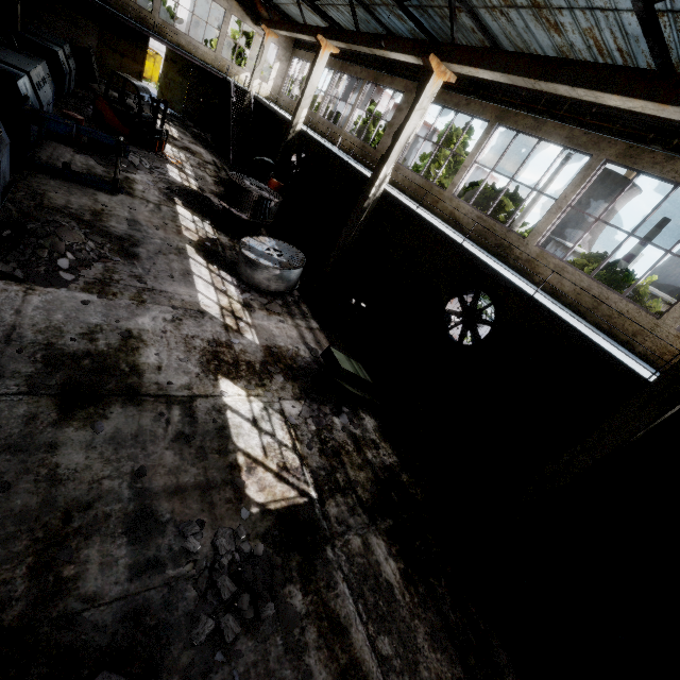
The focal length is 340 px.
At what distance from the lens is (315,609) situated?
4438mm

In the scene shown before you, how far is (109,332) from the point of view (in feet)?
21.0

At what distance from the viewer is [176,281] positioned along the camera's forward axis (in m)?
8.77

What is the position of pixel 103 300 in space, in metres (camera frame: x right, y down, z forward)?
(-4.86, -0.82, 6.98)

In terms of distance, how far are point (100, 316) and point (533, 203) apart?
16.6 m

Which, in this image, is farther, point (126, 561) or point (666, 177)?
point (666, 177)

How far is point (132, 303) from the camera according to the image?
24.0 feet

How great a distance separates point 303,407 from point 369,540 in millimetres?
2828

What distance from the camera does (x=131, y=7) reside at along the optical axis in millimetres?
21656

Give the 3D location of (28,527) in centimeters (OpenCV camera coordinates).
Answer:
(-342, 206, 373)

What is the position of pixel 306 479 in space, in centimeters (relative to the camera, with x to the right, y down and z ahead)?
(-58, 244, 593)

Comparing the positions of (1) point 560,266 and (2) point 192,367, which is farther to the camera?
(1) point 560,266

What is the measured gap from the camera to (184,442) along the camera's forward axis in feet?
17.7

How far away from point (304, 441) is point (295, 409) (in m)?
0.80

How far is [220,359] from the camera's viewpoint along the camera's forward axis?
7262mm

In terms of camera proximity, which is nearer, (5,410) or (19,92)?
(5,410)

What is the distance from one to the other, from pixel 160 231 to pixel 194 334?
494cm

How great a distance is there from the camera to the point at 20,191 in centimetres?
856

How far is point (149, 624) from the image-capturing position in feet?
11.8

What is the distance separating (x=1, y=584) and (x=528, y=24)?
15.4 m

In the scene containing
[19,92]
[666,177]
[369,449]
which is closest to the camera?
[369,449]

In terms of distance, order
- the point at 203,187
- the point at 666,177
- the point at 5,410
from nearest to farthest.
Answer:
the point at 5,410 → the point at 666,177 → the point at 203,187

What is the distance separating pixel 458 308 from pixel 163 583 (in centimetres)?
1096
